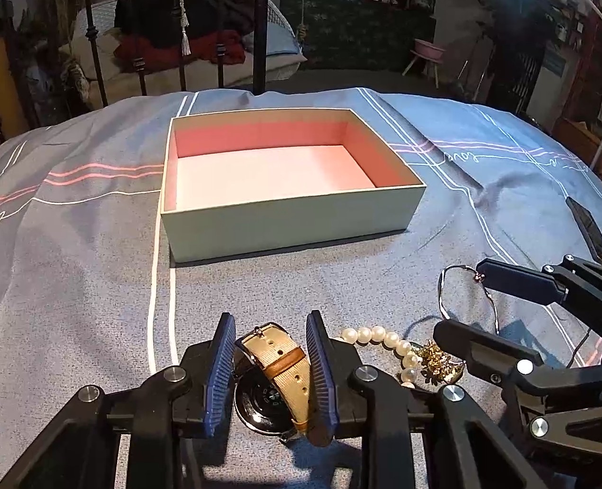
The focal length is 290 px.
How far into the scene is the watch seen at column 278, row 362, counting from the camera in cm? Leave out the unit.
10.7

How far away from the viewer does the open pale-green box seen at column 292, row 224 sit in cm? Leave out the unit.
20.3

How far does point column 466, row 67 lie from the point of view of this shot in cm? Leave out the unit.
222.3

How far are the watch seen at column 278, row 362 and the open pale-green box seen at column 292, row 224 from each other in cm? Leave out the unit.
11.3

Distance of point column 325, row 449 from the lens in cm? Leave out the unit.
12.2

Estimate the depth separation of point column 303, row 165 relative to point column 341, row 484. [cm] Leave out the unit.
19.3

How much distance lies between point column 246, row 367 and point column 172, row 79, point to point in cm? Leave out the unit.
125.2

Between point column 242, row 412 and point column 341, row 484, how far is it in cm? Leave out the unit.
6.4

